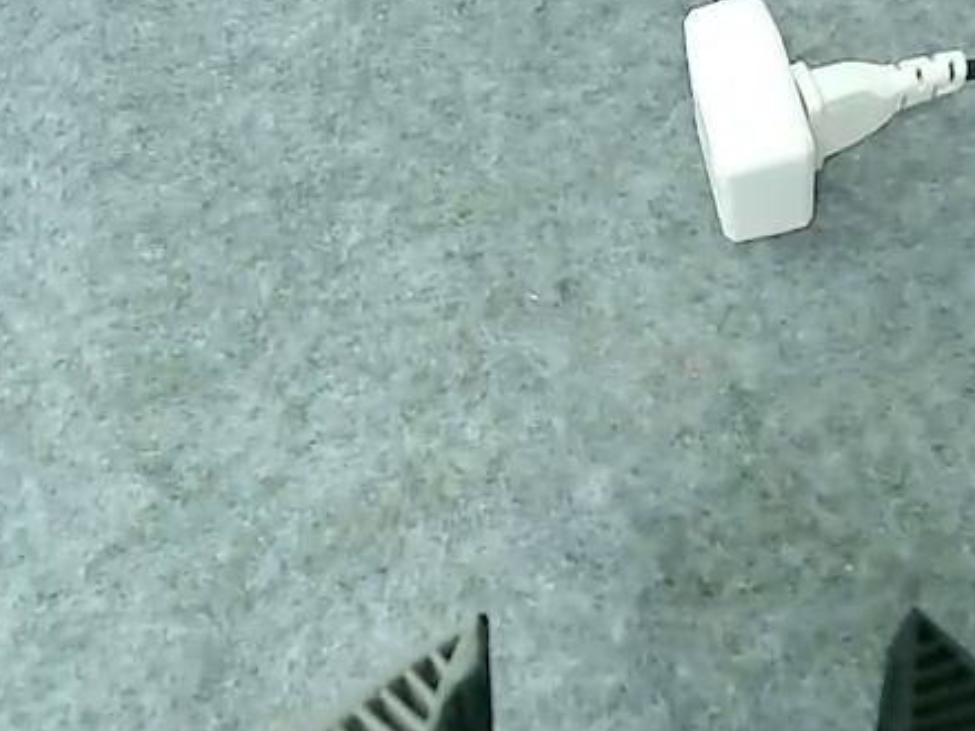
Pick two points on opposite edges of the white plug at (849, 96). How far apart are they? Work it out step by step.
Actual size ≈ 5.9 cm
Endpoints: (697, 127), (965, 73)
Apparent size = sqrt((965 - 697)^2 + (127 - 73)^2) = 273 px
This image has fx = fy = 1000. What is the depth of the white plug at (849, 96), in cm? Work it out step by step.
Depth = focal length * actual size / apparent size = 1000 * 5.9 / 273 = 21.6 cm
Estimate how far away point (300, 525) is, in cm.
22.9
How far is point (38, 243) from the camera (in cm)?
26.7
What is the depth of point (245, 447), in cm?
23.8
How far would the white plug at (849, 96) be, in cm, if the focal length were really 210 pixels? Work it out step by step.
Depth = focal length * actual size / apparent size = 210 * 5.9 / 273 = 4.5 cm
